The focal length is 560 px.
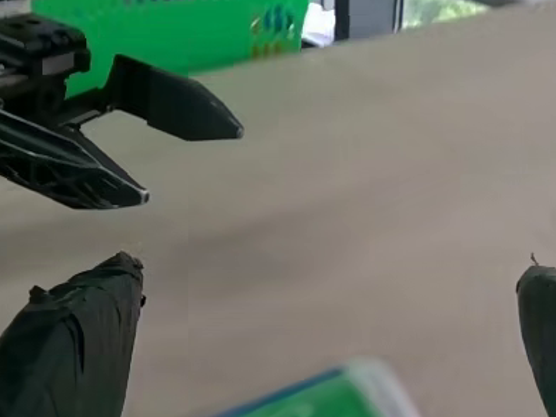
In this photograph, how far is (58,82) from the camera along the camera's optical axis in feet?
0.84

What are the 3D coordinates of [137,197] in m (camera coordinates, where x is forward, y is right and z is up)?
(0.201, -0.051, 0.004)

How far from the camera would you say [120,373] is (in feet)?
0.29

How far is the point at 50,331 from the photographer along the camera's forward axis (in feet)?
0.22

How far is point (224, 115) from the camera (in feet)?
0.84

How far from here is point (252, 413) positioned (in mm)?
183

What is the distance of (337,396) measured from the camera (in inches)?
7.31

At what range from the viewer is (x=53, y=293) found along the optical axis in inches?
3.10

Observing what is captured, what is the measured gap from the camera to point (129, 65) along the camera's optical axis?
269mm

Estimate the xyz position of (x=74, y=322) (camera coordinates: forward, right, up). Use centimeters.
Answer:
(7.1, -2.7, -1.5)

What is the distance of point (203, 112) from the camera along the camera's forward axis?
10.18 inches
